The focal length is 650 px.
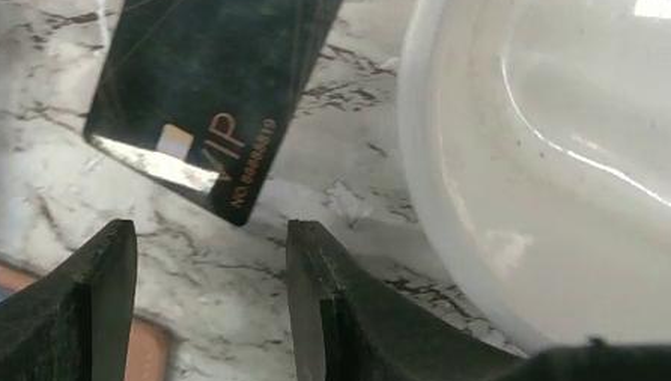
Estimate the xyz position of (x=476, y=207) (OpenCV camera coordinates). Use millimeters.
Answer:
(31, 3, 153)

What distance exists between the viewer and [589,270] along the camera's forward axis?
150 mm

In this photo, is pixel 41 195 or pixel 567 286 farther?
pixel 41 195

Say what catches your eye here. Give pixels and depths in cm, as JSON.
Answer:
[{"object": "white tray", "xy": [653, 59], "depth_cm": 13.8}]

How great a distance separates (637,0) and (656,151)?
0.100 feet

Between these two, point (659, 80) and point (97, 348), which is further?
point (659, 80)

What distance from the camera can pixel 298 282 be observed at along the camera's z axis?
0.446 feet

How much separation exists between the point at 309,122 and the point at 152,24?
0.048 metres

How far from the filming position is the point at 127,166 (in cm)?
17.3

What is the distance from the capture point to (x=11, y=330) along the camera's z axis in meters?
0.080

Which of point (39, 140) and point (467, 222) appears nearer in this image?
point (467, 222)

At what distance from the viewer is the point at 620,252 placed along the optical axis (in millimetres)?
148

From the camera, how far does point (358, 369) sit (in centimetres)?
7.6

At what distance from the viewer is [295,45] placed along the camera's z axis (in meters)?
0.154

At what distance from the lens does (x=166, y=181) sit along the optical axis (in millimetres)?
171

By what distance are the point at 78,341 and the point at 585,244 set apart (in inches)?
4.22

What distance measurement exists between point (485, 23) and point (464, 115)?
2.0cm

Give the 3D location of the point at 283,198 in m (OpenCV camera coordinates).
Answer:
(-0.014, 0.002, 0.164)
